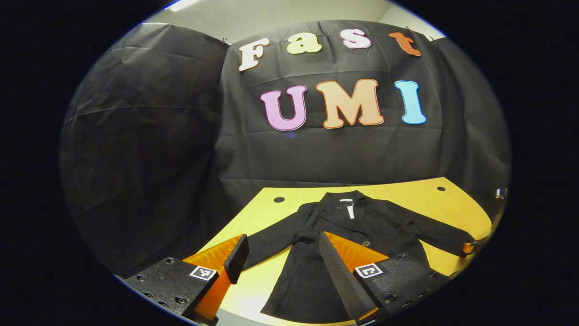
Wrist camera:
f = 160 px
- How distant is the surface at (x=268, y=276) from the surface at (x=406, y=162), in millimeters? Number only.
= 865
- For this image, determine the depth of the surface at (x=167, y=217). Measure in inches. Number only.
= 20.1
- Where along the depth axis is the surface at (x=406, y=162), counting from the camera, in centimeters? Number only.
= 66.2
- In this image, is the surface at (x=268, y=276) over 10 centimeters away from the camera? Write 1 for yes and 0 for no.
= 1
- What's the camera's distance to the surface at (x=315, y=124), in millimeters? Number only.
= 790
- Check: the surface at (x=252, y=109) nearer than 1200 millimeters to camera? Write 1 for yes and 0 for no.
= 1
